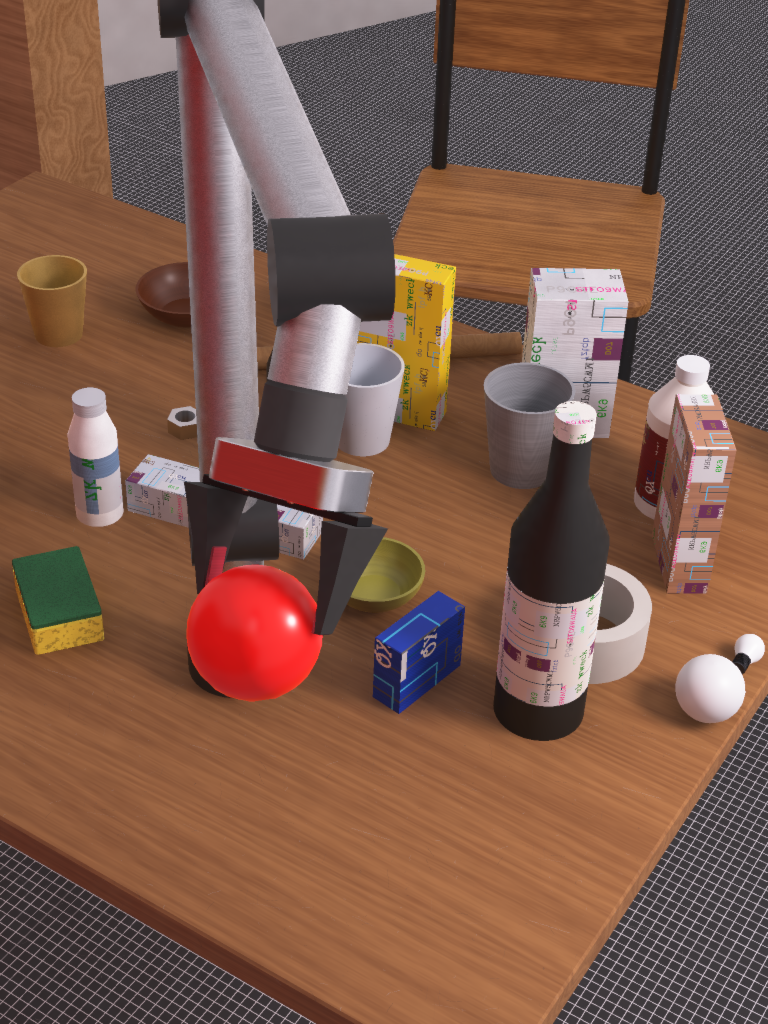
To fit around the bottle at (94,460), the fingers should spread 0.04 metres.
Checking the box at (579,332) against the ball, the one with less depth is the ball.
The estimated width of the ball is 0.06 metres.
